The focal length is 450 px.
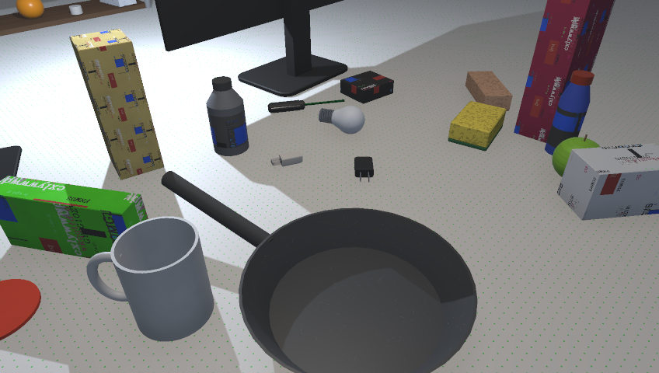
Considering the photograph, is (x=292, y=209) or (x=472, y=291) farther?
(x=292, y=209)

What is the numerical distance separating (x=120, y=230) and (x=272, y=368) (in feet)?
0.77

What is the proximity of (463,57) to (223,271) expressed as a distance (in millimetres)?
867

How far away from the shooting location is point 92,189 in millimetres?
533

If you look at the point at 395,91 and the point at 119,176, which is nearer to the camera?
the point at 119,176

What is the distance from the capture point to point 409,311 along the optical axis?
1.578ft

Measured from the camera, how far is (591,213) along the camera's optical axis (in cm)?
60.3

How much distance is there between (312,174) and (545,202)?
34.1 cm

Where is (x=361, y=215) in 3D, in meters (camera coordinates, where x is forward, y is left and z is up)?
(0.560, -0.040, -0.036)

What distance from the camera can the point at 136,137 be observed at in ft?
2.22

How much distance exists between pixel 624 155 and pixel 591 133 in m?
0.23

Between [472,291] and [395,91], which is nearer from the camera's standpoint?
[472,291]

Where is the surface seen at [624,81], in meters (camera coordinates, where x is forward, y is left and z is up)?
(1.004, -0.655, 0.234)

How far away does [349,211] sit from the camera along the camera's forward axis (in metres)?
0.56

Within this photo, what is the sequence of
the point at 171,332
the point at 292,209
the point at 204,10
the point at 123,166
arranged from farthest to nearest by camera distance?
the point at 204,10 → the point at 123,166 → the point at 292,209 → the point at 171,332

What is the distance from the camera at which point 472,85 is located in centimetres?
93.8

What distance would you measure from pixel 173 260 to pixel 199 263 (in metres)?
0.07

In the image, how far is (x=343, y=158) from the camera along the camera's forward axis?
0.75 metres

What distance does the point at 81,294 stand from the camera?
50.9cm

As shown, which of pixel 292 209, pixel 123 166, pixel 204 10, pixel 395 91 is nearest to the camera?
pixel 292 209

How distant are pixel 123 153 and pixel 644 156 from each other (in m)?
0.73

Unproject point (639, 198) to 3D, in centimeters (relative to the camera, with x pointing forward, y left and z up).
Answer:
(59.8, -41.1, -1.6)

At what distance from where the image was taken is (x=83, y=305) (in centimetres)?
49.7
